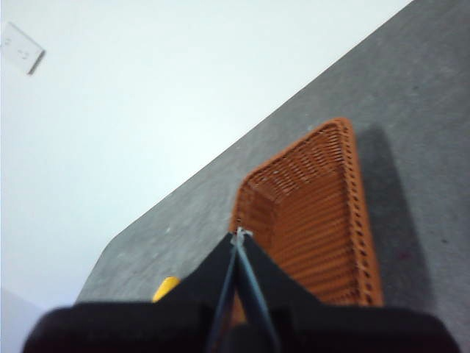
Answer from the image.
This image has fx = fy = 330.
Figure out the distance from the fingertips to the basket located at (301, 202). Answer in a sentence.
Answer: The distance separating the basket from the fingertips is 34.0 centimetres.
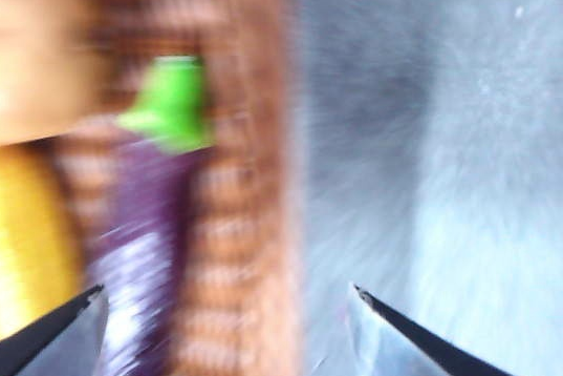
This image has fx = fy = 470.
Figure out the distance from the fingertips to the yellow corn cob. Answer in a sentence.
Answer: The distance separating the yellow corn cob from the fingertips is 11.9 centimetres.
